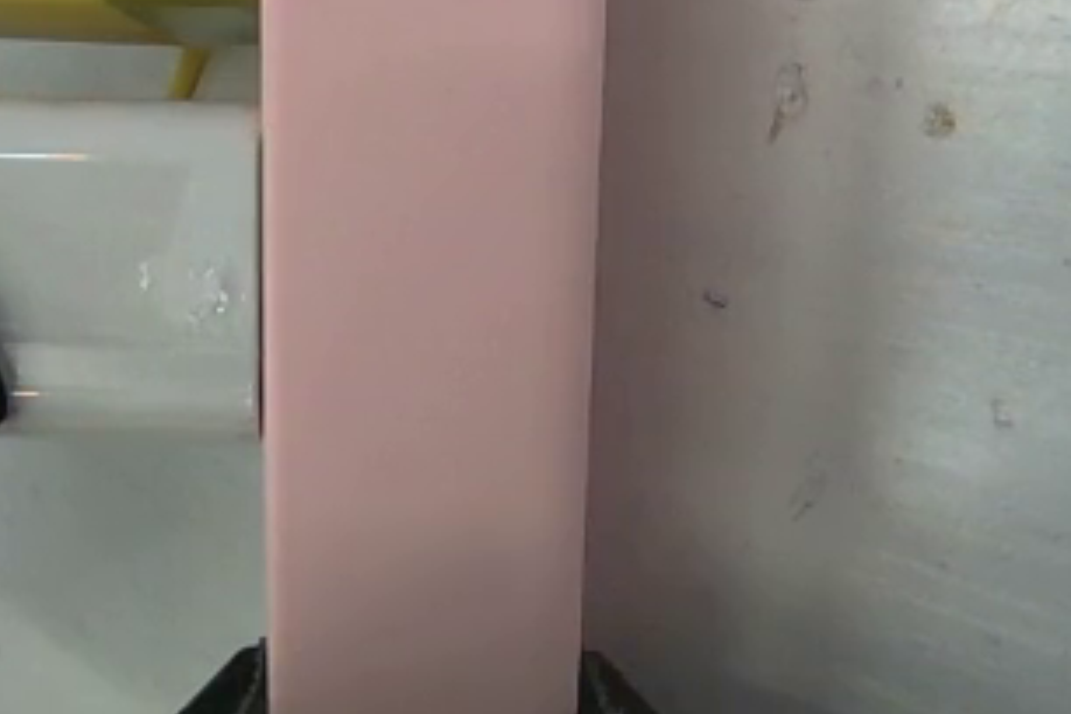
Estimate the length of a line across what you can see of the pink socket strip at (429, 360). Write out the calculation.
Actual size ≈ 2.6 cm
Endpoints: (264, 360), (589, 360)
Size in the image = 589 - 264 = 325 px
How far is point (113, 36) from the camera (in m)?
0.123
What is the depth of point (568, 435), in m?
0.113
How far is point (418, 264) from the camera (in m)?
0.108
